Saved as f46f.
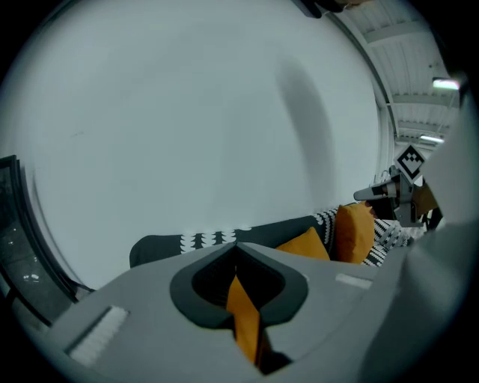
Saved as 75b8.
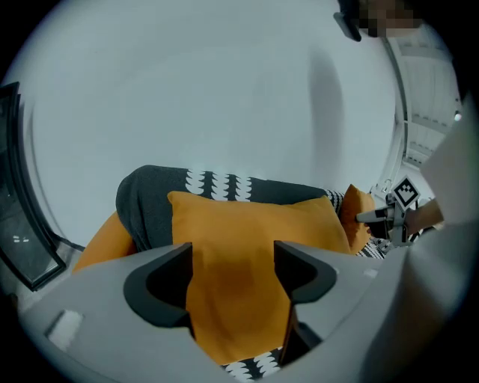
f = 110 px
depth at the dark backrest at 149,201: 9.4 inches
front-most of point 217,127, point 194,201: point 194,201
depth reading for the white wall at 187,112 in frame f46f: 11.0 inches
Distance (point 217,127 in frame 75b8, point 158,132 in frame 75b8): 6.6 inches
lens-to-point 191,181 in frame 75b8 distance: 11.2 inches
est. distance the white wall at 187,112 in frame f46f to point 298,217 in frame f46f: 24.2 inches
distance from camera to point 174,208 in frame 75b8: 8.3 inches
